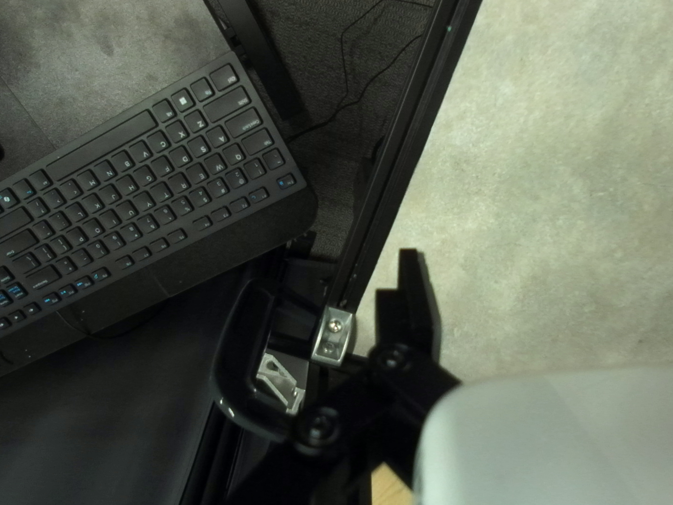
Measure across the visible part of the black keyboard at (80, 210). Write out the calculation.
Physical size ≈ 12.5 cm
Endpoints: (49, 155), (119, 279)
Size in the image = √((119 − 49)² + (279 − 155)²) = 142 px
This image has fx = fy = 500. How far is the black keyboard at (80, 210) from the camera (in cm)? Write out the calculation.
Depth = focal length × physical size ÷ size in the image = 500 × 12.5 ÷ 142 = 44.0 cm
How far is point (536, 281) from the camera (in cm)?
31.3
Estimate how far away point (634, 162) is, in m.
0.281
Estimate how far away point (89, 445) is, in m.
0.669
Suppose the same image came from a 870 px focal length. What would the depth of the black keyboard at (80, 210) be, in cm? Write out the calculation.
Depth = focal length × physical size ÷ size in the image = 870 × 12.5 ÷ 142 = 76.6 cm
